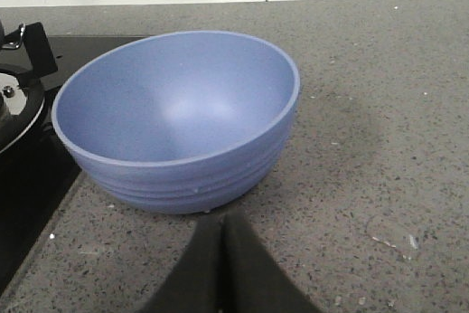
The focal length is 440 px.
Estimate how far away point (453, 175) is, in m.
0.29
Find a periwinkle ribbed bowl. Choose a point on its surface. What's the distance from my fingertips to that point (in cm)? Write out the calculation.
Where the fingertips would meet: at (228, 246), depth ≈ 11.7 cm
Periwinkle ribbed bowl: at (175, 118), depth ≈ 33.8 cm
Forward = object depth − fingertip depth = 33.8 − 11.7 = 22.1 cm
Right of the fingertips ≈ -3.9 cm
Down from the fingertips ≈ -3.8 cm
Total distance = √(forward² + right² + down²) = √(22.1² + (-3.9)² + (-3.8)²) = 22.8 cm
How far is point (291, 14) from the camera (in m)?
0.51
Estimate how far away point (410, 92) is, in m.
0.37
